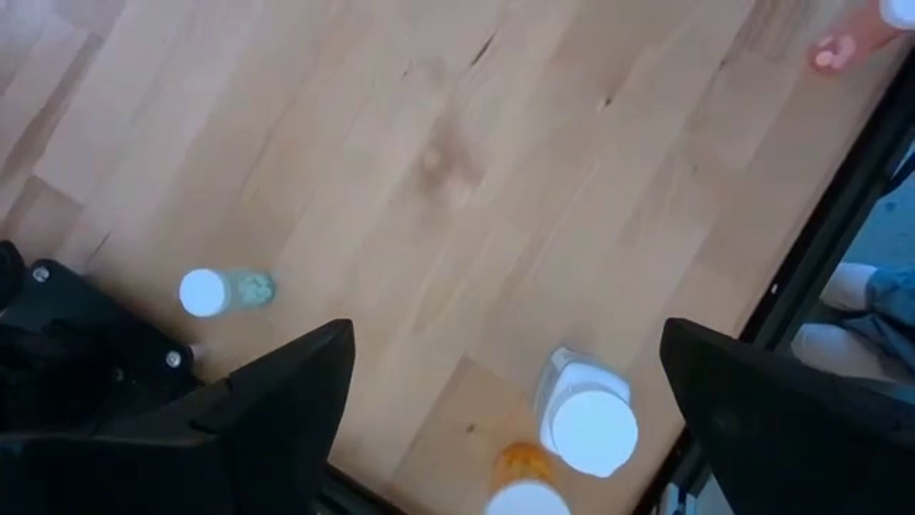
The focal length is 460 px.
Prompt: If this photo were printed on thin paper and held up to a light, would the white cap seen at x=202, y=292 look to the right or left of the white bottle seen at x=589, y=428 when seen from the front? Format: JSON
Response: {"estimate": "left"}

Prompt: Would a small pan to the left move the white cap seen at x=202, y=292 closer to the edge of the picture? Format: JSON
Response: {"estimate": "no"}

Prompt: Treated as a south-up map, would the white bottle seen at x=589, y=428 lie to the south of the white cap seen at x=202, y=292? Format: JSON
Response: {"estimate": "no"}

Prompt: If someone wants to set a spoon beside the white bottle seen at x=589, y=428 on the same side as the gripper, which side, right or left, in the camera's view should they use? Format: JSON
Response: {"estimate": "left"}

